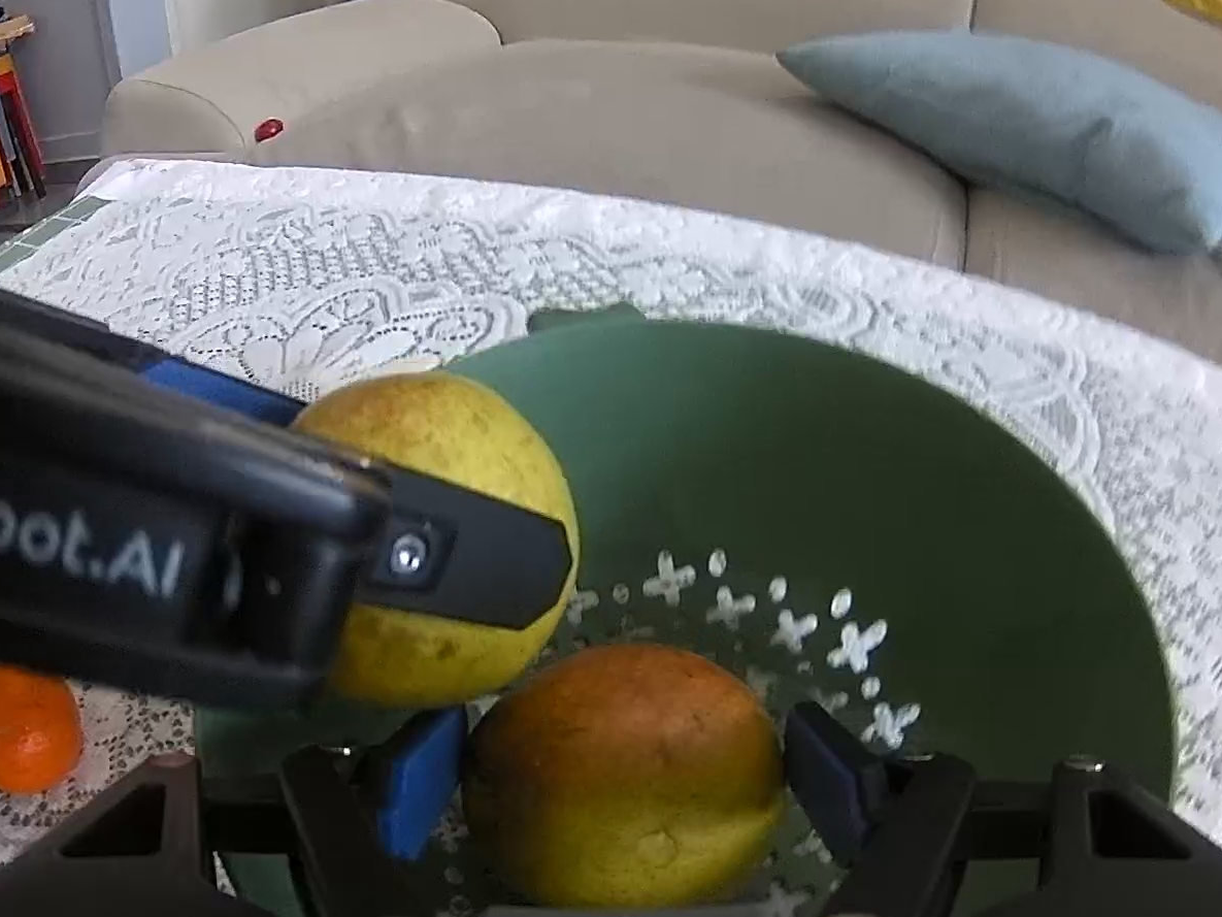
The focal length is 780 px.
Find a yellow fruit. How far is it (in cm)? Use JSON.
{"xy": [626, 778], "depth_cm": 12.1}
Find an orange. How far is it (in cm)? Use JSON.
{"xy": [19, 721], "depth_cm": 16.8}
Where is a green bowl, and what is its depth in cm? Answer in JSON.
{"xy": [797, 512], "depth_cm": 22.4}
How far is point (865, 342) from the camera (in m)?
0.369
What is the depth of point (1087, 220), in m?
0.523
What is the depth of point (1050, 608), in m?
0.167
